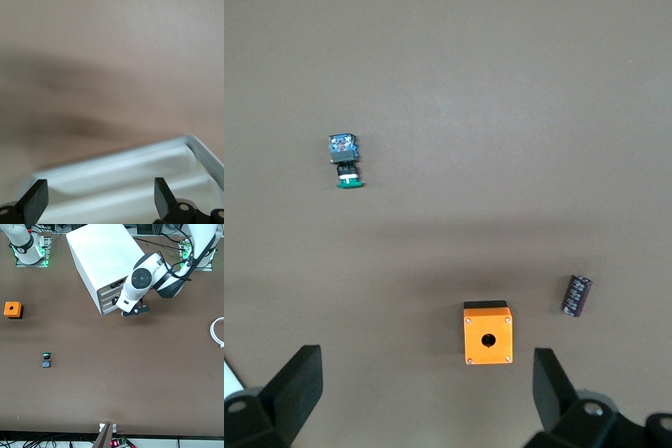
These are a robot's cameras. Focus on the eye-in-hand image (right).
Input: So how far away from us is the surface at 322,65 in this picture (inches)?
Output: ~21.4 in.
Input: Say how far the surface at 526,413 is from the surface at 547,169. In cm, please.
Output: ~42.9 cm.
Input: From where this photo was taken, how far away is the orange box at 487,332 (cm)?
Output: ~54.3 cm.
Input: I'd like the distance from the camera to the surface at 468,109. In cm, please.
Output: ~55.0 cm.
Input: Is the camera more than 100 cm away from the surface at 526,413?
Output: No.
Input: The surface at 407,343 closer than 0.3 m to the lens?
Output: No.
